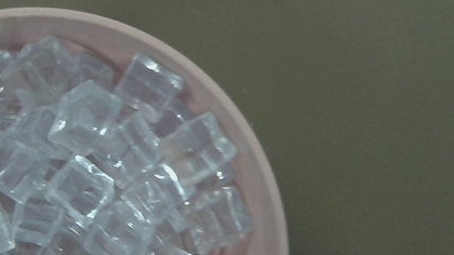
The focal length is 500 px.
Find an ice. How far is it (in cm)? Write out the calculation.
Position in the image: (80, 188)
Edges: (58, 171), (101, 207)
Size in the image = √((101 − 58)² + (207 − 171)²) = 56 px
Real size ≈ 2.5 cm
Distance = focal length × real size / size in the image = 500 × 2.5 / 56 = 22.3 cm
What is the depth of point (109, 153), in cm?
21.9
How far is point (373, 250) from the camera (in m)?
0.294
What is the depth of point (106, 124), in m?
0.214
